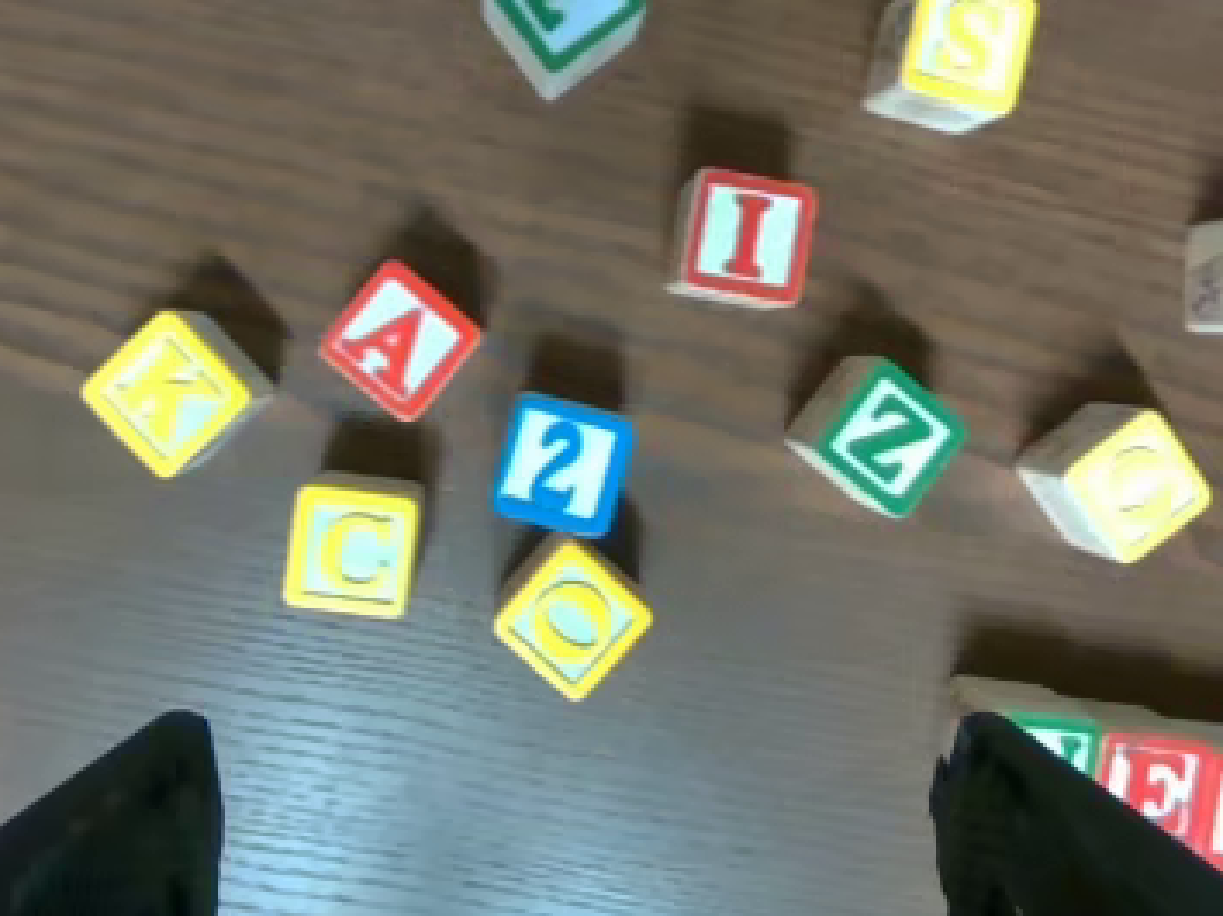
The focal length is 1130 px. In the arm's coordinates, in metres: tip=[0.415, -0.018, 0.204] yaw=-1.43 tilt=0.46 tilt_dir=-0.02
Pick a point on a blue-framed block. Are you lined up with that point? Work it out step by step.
Blue-framed block: pixel (557, 489)
Going straight down, the gripper lands at: (509, 518)
Gap right in the picture ≈ 0.011 m
Gap up in the picture ≈ 0.008 m
Picture right, in the arm's axes = (cos(yaw), sin(yaw)) = (cos(-1.43), sin(-1.43)) = (0.140, -0.990)
Picture up, in the arm's axes = (-sin(yaw), cos(yaw)) = (0.990, 0.140)
Move = gap right · picture right + gap up · picture up = 0.011 · (0.140, -0.990) + 0.008 · (0.990, 0.140) = (0.009, -0.010) m
Target = tip + move = (0.415, -0.018) + (0.009, -0.010) = (0.424, -0.028) m
Distance to move = √(0.009² + (-0.010)²) = 0.013 m
Lined up (within 0.02 m)? 0.013 < 0.02, so yes
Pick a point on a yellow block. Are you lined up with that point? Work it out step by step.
Yellow block: pixel (575, 620)
Going straight down, the gripper lands at: (509, 518)
Gap right in the picture ≈ 0.016 m
Gap up in the picture ≈ -0.025 m
Picture right, in the arm's axes = (cos(yaw), sin(yaw)) = (cos(-1.43), sin(-1.43)) = (0.140, -0.990)
Picture up, in the arm's axes = (-sin(yaw), cos(yaw)) = (0.990, 0.140)
Move = gap right · picture right + gap up · picture up = 0.016 · (0.140, -0.990) + (-0.025) · (0.990, 0.140) = (-0.023, -0.019) m
Target = tip + move = (0.415, -0.018) + (-0.023, -0.019) = (0.392, -0.037) m
Distance to move = √((-0.023)² + (-0.019)²) = 0.030 m
Lined up (within 0.02 m)? 0.030 ≥ 0.02, so no
